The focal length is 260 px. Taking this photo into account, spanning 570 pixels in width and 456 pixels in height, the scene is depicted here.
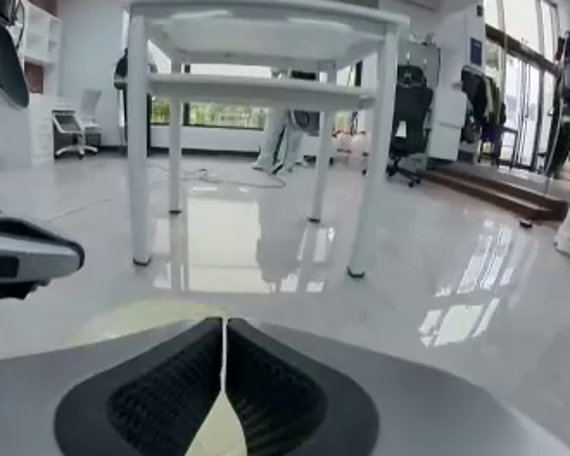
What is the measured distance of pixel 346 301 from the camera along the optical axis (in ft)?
2.442

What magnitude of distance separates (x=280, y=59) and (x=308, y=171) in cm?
187.4

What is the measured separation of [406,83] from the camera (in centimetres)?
238.2

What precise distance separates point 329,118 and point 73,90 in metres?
3.831

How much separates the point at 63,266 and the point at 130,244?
2.516 feet

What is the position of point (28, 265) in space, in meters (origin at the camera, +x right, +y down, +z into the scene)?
(-0.191, 0.036, 0.140)

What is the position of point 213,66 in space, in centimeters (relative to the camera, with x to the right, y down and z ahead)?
(-98.0, -236.5, 325.3)

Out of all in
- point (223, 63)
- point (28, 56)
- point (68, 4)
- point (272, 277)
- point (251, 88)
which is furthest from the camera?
point (68, 4)

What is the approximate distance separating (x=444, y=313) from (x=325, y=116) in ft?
2.968

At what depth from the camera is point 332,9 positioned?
539 millimetres

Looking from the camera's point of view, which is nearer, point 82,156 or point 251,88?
point 251,88

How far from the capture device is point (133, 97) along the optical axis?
21.94 inches

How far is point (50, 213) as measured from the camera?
94.2 cm

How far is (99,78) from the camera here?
270.8 cm

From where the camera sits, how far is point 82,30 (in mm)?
2342

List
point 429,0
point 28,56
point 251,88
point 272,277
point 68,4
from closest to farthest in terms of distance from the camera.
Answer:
point 251,88
point 272,277
point 28,56
point 68,4
point 429,0

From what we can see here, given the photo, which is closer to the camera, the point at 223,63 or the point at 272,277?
the point at 272,277

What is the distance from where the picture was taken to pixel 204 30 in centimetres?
64.4

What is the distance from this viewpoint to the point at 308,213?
4.821 ft

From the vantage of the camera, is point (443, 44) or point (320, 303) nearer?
point (320, 303)

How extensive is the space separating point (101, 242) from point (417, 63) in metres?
4.285

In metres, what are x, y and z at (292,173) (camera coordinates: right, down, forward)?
(0.088, -0.557, 2.660)

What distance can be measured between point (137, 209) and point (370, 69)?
401.0 centimetres
